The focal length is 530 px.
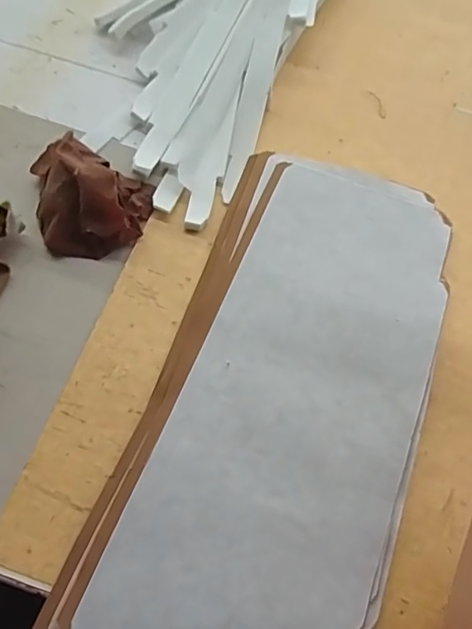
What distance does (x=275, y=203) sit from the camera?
1.584ft

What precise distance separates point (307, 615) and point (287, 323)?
0.210 m

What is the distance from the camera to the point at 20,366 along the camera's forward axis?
40.6cm

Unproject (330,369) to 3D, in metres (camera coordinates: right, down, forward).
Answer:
(0.075, 0.044, 0.420)

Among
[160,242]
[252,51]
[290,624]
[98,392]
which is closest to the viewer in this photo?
[290,624]

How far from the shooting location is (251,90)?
0.525 m

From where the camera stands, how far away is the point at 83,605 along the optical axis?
0.334m

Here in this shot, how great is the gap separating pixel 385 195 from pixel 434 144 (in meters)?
0.102

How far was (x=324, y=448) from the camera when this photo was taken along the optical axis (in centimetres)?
39.1

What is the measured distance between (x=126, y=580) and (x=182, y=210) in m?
0.303

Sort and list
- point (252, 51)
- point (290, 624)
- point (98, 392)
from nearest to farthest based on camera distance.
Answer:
point (290, 624) < point (98, 392) < point (252, 51)

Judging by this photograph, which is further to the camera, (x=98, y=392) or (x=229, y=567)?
(x=98, y=392)

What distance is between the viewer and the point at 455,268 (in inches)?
18.85

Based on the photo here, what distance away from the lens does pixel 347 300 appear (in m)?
0.447

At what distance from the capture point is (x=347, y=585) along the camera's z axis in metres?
0.351

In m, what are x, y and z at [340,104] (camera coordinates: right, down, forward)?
(0.105, -0.212, 0.545)

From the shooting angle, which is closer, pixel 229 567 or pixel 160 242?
pixel 229 567

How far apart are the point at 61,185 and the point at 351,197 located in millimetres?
255

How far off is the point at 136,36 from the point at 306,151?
21.2cm

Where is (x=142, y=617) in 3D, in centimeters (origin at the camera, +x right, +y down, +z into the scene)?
(-5.9, 19.2, 33.0)

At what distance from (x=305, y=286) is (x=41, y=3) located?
19.02 inches

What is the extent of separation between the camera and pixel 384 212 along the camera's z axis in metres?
0.486

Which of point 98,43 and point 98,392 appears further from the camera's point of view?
point 98,43
